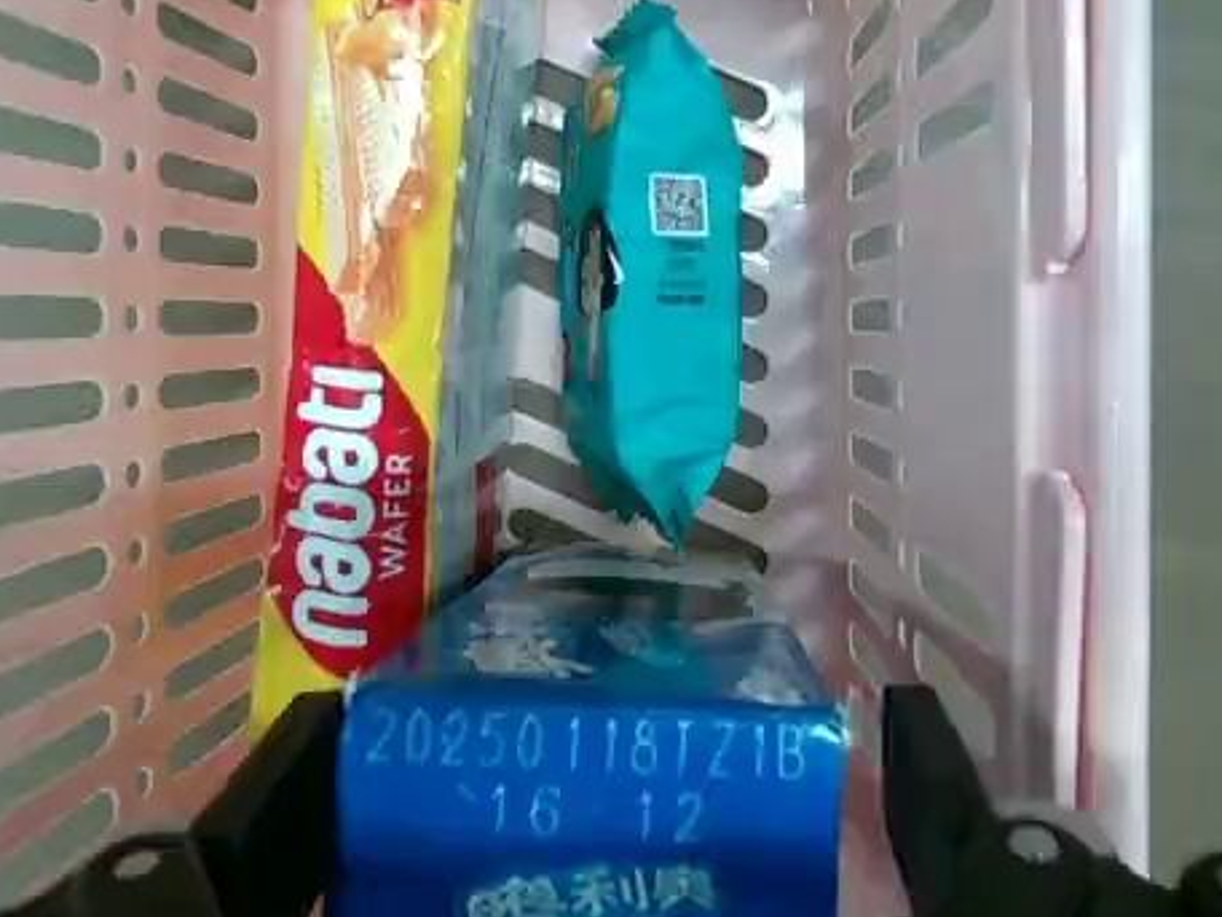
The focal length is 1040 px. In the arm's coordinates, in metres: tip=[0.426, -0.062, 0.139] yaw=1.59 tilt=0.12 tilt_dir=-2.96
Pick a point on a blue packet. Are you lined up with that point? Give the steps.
Blue packet: pixel (593, 811)
Spot straight below the gripper: (625, 706)
Gap right in the picture ~ 0.000 m
Gap up in the picture ~ 0.002 m
Picture right, in the arm's axes = (cos(yaw), sin(yaw)) = (cos(1.59), sin(1.59)) = (-0.019, 1.000)
Picture up, in the arm's axes = (-sin(yaw), cos(yaw)) = (-1.000, -0.019)
Move = gap right * picture right + gap up * picture up = 0.000 * (-0.019, 1.000) + 0.002 * (-1.000, -0.019) = (-0.002, 0.000) m
Target = tip + move = (0.426, -0.062) + (-0.002, 0.000) = (0.424, -0.062) m
Length of the move = sqrt((-0.002)**2 + 0.000**2) = 0.002 m
Lined up (within 0.02 m)? 0.002 < 0.02, so yes
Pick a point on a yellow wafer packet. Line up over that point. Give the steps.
Yellow wafer packet: pixel (395, 231)
Spot straight below the gripper: (625, 706)
Gap right in the picture ~ -0.046 m
Gap up in the picture ~ 0.076 m
Picture right, in the arm's axes = (cos(yaw), sin(yaw)) = (cos(1.59), sin(1.59)) = (-0.019, 1.000)
Picture up, in the arm's axes = (-sin(yaw), cos(yaw)) = (-1.000, -0.019)
Move = gap right * picture right + gap up * picture up = -0.046 * (-0.019, 1.000) + 0.076 * (-1.000, -0.019) = (-0.075, -0.047) m
Target = tip + move = (0.426, -0.062) + (-0.075, -0.047) = (0.351, -0.109) m
Length of the move = sqrt((-0.075)**2 + (-0.047)**2) = 0.089 m
Already lined up (within 0.02 m)? 0.089 >= 0.02, so no
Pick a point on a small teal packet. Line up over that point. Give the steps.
Small teal packet: pixel (652, 296)
Spot straight below the gripper: (625, 706)
Gap right in the picture ~ 0.000 m
Gap up in the picture ~ 0.066 m
Picture right, in the arm's axes = (cos(yaw), sin(yaw)) = (cos(1.59), sin(1.59)) = (-0.019, 1.000)
Picture up, in the arm's axes = (-sin(yaw), cos(yaw)) = (-1.000, -0.019)
Move = gap right * picture right + gap up * picture up = 0.000 * (-0.019, 1.000) + 0.066 * (-1.000, -0.019) = (-0.066, -0.001) m
Target = tip + move = (0.426, -0.062) + (-0.066, -0.001) = (0.360, -0.063) m
Length of the move = sqrt((-0.066)**2 + (-0.001)**2) = 0.066 m
Already lined up (within 0.02 m)? 0.066 >= 0.02, so no
